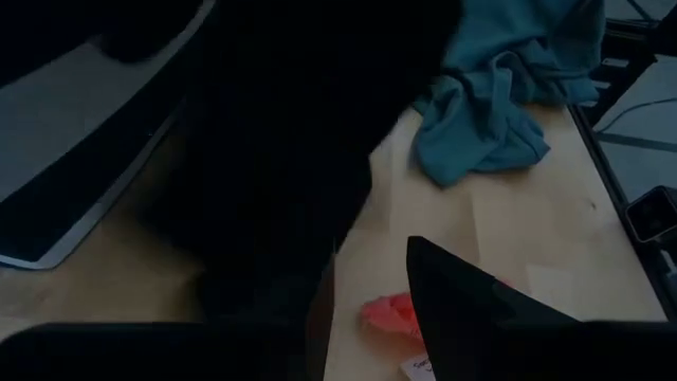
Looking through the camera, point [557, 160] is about 41 centimetres away.
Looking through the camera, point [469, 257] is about 32 centimetres away.
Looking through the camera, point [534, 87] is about 44 centimetres away.
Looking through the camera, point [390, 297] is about 28 centimetres away.
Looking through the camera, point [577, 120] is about 47 centimetres away.
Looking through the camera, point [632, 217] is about 35 centimetres away.
